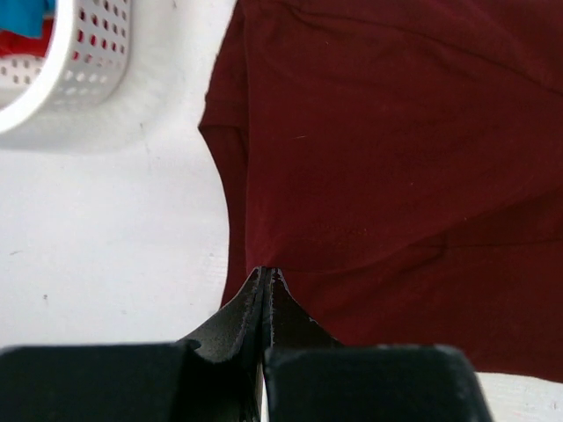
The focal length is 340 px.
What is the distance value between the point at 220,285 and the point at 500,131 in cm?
23.0

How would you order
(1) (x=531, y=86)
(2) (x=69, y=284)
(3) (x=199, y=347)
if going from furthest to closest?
(2) (x=69, y=284), (1) (x=531, y=86), (3) (x=199, y=347)

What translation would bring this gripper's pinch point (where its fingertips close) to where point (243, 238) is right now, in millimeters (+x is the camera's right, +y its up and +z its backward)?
(-25, 6, -113)

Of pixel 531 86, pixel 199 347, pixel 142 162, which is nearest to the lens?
pixel 199 347

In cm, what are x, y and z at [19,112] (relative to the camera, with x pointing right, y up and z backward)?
(-14.6, 5.6, -18.5)

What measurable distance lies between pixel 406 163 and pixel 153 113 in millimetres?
192

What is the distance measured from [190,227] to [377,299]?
153 mm

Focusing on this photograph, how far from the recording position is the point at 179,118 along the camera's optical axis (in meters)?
0.260

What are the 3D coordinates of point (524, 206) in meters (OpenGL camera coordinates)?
(0.161, 0.005, -0.230)

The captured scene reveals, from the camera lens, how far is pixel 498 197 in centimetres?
22.7

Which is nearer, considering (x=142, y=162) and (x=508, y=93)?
(x=508, y=93)

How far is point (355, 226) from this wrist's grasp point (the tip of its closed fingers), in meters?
0.110

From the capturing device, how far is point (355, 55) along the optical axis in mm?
232

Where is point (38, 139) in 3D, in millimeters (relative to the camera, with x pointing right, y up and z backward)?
(-208, 62, -284)

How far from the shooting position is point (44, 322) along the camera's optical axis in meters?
0.313

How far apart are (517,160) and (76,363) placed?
0.858ft

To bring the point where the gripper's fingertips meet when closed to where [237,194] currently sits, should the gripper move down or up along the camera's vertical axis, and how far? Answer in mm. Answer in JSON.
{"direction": "up", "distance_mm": 39}

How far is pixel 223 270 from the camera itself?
27.3cm

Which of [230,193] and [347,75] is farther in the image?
[230,193]

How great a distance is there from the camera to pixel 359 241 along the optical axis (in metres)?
0.242

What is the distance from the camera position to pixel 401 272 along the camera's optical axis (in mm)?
246

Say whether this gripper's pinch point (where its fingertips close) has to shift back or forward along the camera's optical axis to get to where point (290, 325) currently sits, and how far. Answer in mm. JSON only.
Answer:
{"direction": "back", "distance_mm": 64}

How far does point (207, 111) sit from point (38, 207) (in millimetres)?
178

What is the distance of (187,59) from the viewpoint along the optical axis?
251 mm

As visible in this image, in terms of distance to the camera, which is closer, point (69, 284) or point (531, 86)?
point (531, 86)

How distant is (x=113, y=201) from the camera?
281 millimetres

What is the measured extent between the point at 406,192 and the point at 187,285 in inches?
7.28
